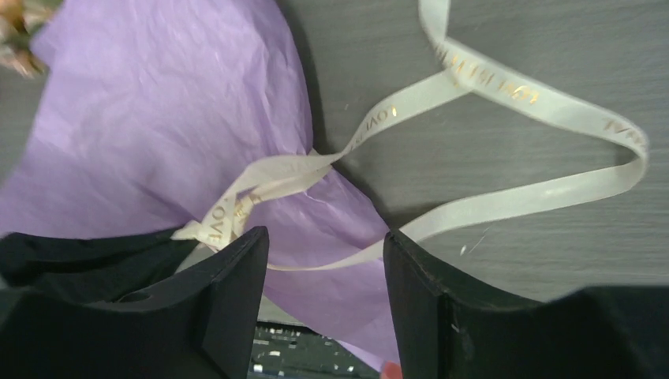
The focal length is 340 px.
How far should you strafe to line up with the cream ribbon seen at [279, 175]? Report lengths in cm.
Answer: left: 3.6 centimeters
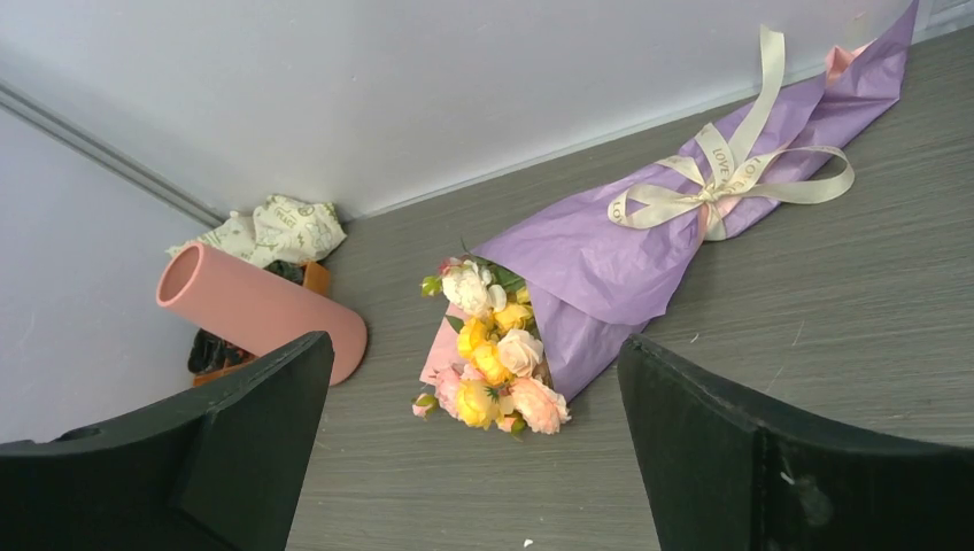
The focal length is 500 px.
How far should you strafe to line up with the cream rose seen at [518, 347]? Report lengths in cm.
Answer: right: 4.0 centimeters
